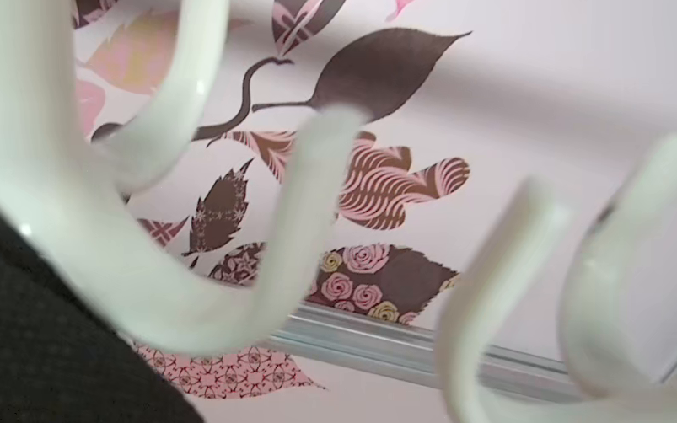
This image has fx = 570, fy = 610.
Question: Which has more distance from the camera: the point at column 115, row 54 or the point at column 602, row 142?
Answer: the point at column 602, row 142

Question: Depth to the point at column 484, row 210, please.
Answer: approximately 0.450 metres

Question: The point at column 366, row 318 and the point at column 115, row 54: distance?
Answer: approximately 0.257 metres

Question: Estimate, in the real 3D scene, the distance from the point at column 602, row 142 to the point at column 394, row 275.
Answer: approximately 0.158 metres

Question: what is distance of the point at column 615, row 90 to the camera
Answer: approximately 0.430 metres

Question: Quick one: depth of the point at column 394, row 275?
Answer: approximately 0.457 metres

